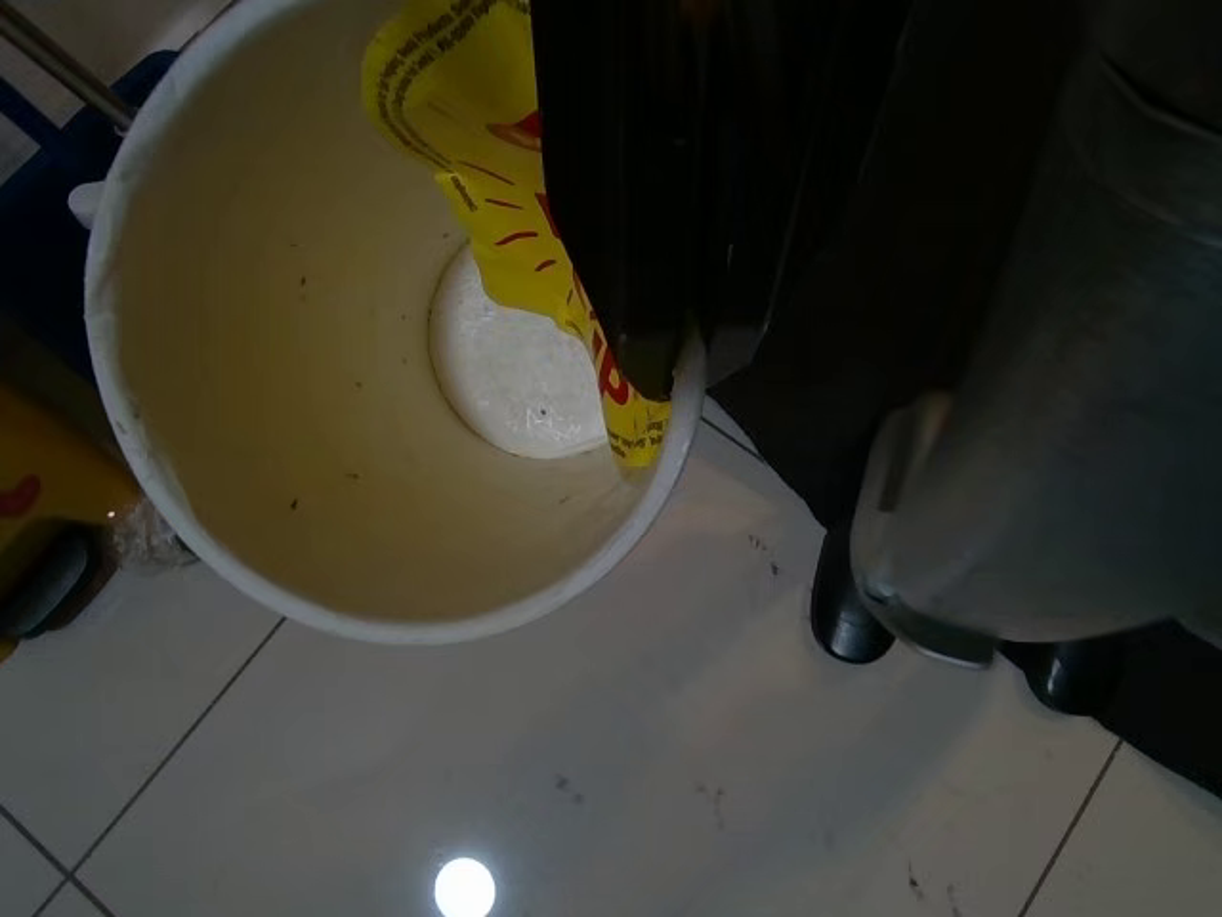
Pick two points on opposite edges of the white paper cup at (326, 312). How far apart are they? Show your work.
True span ≈ 8.1 cm
Edges: (144, 108), (576, 593)
Span in the image = √((576 − 144)² + (593 − 108)²) = 649 px
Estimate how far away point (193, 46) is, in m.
0.09
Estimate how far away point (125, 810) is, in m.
0.64
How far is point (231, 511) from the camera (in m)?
0.12
